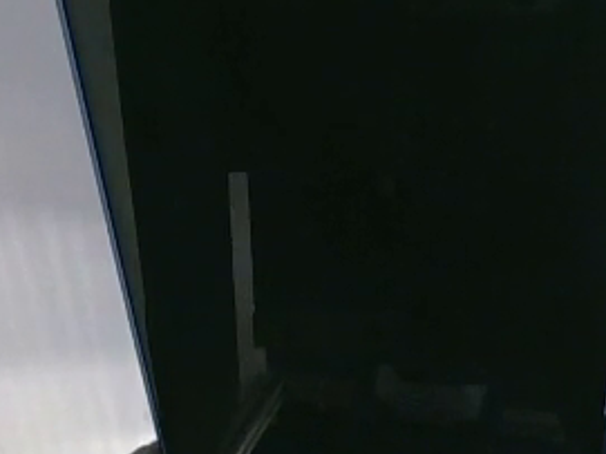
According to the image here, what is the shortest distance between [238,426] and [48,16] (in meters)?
0.084

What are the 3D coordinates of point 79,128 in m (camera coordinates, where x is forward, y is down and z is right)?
(0.177, -0.018, -0.042)

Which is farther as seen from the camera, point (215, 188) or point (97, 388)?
point (97, 388)

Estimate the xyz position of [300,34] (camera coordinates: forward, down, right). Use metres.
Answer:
(0.108, -0.022, 0.000)

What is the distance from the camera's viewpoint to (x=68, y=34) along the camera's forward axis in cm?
11.1

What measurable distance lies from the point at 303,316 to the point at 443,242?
2.2 centimetres

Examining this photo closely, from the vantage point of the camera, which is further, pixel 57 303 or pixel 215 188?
pixel 57 303

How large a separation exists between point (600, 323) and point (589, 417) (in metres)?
0.016

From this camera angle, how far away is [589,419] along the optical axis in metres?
0.125

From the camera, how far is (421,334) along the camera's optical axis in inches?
4.80

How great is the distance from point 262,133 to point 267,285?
0.82 inches

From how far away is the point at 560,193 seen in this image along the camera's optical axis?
0.368 feet

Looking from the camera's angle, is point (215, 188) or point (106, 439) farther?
point (106, 439)

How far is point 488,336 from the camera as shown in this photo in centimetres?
12.1

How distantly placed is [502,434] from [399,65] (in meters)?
0.056

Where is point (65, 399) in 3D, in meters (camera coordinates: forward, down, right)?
(0.204, 0.040, -0.054)

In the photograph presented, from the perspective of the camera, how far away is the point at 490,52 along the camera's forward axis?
0.106m

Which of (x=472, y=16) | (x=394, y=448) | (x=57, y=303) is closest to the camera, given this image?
(x=472, y=16)

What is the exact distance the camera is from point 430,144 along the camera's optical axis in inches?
4.39

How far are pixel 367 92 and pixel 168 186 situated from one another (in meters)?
0.028

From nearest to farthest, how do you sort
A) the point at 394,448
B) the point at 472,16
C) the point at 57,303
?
1. the point at 472,16
2. the point at 394,448
3. the point at 57,303

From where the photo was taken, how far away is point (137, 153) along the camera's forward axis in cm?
11.6

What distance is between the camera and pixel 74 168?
7.08 inches
